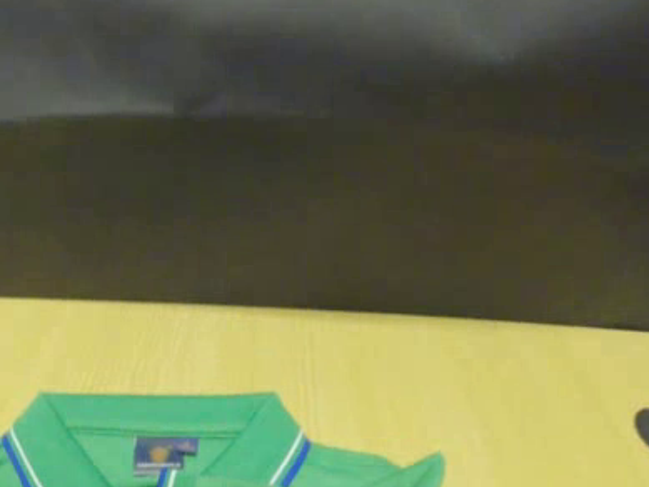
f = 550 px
### Tell me how far it is between the spot at pixel (558, 235) and the spot at pixel (407, 336). (Unit: inches) A rough figure will do.
6

### Can you tell me whether the spot at pixel (276, 225) or the spot at pixel (217, 107) is closer to the camera?
spot at pixel (217, 107)

### Taking depth into account, what's the distance between the spot at pixel (399, 247) and the spot at pixel (217, 107)? (Unit: inches) A rough figure will do.
6

### For this image, determine the depth of the spot at pixel (282, 462). (Unit: inches) A rough figure will do.
11

### What's the distance from my viewpoint to the spot at pixel (407, 336)? (Unit: inches) A rough figure will do.
16

### Can you tell me whether the spot at pixel (399, 247) or the spot at pixel (174, 157) is closer to the camera?
spot at pixel (174, 157)

### Is the spot at pixel (558, 235) at less than 20 in from the camera? Yes or no?
yes

